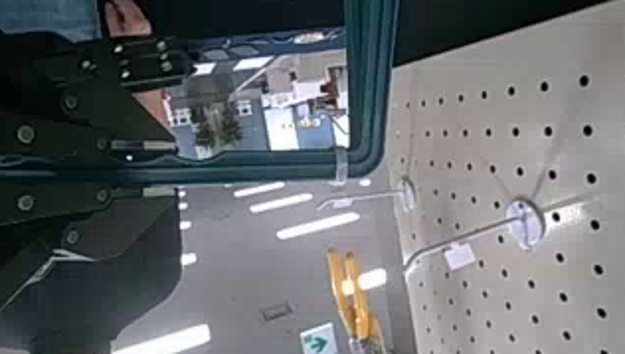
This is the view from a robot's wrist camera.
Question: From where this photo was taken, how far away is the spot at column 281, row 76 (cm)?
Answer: 607.0 centimetres

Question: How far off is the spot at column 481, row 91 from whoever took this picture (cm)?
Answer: 31.8 centimetres

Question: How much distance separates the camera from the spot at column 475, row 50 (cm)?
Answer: 31.4 centimetres

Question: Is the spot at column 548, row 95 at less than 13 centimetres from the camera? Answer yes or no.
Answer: No

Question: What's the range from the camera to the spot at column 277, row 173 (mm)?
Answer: 121 millimetres

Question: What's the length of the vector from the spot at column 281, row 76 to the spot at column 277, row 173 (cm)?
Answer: 612.9 centimetres

